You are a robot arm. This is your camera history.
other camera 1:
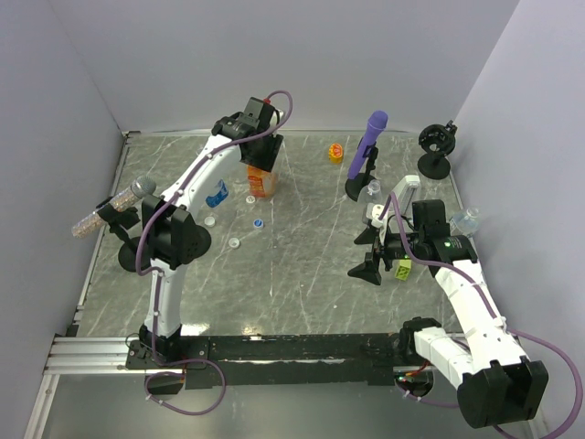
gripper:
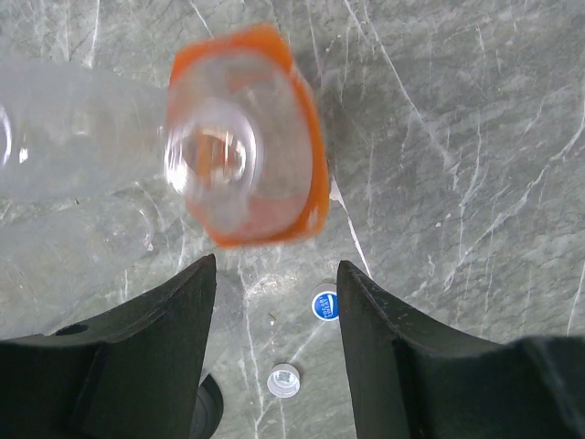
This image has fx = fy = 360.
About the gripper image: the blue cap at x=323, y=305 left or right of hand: right
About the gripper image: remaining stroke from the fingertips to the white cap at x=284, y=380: 0.022 m
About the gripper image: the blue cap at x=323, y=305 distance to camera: 0.312 m
